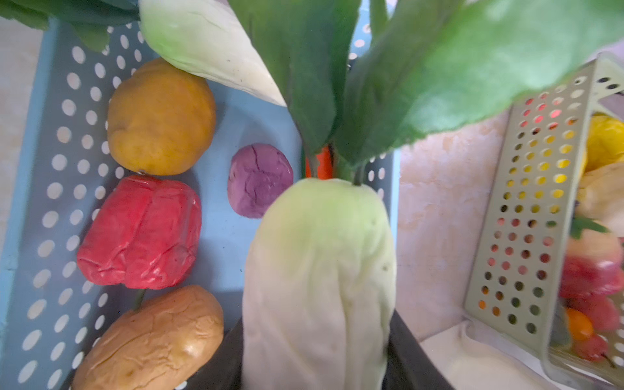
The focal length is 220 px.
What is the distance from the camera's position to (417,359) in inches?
2.31

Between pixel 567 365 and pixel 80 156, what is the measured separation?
40.3 centimetres

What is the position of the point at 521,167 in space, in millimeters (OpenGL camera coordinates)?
(237, 20, -250)

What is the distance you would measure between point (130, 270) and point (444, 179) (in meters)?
0.31

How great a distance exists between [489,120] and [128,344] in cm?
41.3

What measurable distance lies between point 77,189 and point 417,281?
30.0cm

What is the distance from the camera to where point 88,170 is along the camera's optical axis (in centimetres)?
13.4

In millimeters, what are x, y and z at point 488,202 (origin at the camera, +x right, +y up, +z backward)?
(220, -20, -277)

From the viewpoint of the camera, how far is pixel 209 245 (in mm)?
194

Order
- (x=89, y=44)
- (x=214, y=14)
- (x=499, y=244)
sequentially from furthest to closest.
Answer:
(x=499, y=244) → (x=214, y=14) → (x=89, y=44)

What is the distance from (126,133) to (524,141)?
38.8 centimetres

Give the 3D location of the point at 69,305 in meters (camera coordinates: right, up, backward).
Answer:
(-0.146, -0.067, -0.129)

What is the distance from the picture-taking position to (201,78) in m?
0.16

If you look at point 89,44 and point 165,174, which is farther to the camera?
point 165,174

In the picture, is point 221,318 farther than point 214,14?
Yes

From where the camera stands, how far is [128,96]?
0.14 metres

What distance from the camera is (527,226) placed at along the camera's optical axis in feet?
0.73

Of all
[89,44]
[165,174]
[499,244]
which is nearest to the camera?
[89,44]

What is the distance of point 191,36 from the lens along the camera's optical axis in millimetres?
136

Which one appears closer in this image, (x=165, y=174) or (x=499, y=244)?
(x=165, y=174)

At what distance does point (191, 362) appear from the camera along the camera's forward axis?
14.2 centimetres

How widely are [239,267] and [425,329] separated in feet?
0.71

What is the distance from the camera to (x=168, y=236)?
0.14 m
